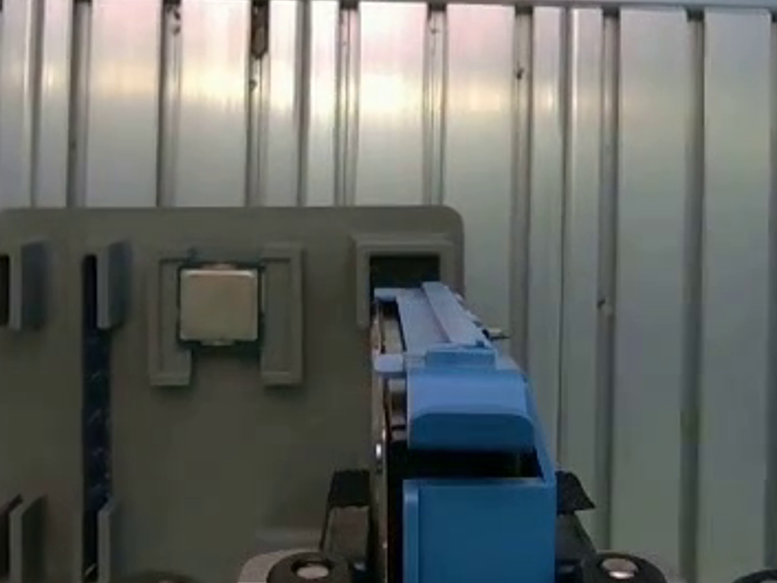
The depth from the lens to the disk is 12.0 centimetres.
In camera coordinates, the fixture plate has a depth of 37.9 centimetres.
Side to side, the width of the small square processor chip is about 3.3 centimetres.
